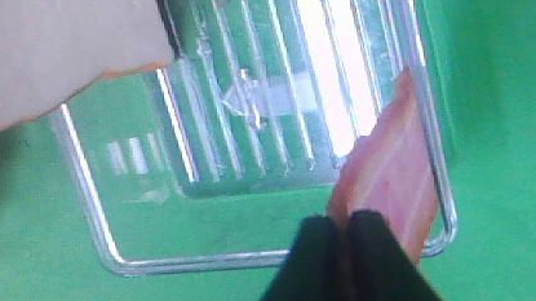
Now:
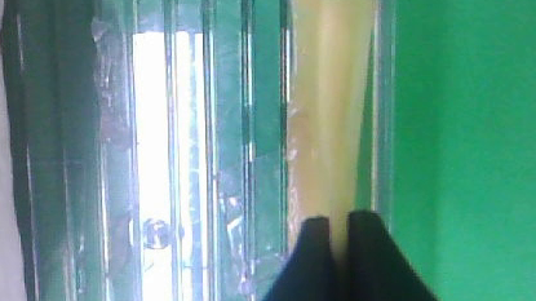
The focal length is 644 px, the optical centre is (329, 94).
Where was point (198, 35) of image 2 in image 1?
out of view
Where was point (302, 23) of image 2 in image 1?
out of view
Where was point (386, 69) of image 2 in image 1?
out of view
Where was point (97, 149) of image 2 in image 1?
out of view
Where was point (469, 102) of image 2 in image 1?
out of view
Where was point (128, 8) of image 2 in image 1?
out of view
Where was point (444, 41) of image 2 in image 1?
out of view
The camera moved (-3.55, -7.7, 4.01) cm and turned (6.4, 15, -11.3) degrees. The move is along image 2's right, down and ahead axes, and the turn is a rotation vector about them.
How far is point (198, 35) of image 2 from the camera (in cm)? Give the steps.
In image 1: out of view, so can't triangulate
Depth by eye ~ 19.0 cm
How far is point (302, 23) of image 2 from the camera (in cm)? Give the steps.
In image 1: out of view, so can't triangulate
Depth by eye ~ 18.7 cm
